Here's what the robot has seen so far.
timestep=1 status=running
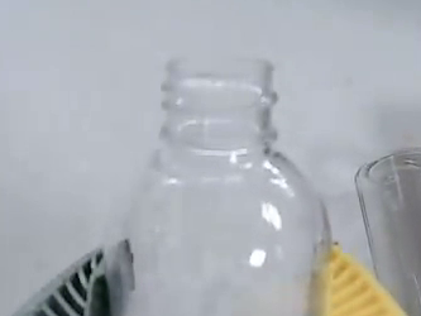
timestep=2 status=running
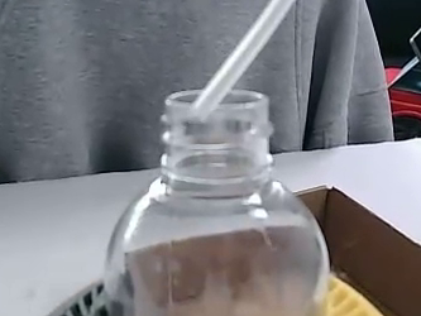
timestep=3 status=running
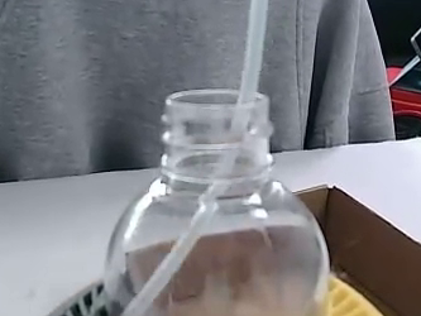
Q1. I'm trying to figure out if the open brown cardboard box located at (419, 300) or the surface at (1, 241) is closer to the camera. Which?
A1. The open brown cardboard box located at (419, 300).

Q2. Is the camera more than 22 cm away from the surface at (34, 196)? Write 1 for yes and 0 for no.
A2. 1

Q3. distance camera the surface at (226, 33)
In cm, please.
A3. About 45.8 cm.

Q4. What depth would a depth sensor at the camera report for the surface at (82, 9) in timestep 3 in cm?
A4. About 41.8 cm.

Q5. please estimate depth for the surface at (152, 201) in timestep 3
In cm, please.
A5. About 11.4 cm.

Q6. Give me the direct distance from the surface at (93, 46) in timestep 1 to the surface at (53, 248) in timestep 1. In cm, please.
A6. About 10.8 cm.

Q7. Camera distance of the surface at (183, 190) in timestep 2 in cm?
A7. About 10.7 cm.

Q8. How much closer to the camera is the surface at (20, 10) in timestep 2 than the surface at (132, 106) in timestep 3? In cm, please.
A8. 7.4 cm.

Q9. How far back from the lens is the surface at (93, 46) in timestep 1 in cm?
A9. About 28.3 cm.

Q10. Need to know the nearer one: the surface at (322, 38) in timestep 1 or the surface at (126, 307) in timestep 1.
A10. The surface at (126, 307) in timestep 1.

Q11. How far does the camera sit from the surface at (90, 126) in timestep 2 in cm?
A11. About 46.8 cm.

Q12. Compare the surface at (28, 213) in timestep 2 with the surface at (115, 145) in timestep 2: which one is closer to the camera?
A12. The surface at (28, 213) in timestep 2.

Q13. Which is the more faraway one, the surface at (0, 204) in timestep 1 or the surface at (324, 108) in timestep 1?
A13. The surface at (324, 108) in timestep 1.

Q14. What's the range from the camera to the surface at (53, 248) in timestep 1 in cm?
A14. About 22.6 cm.

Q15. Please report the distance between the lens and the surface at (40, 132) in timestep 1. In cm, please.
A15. About 25.3 cm.

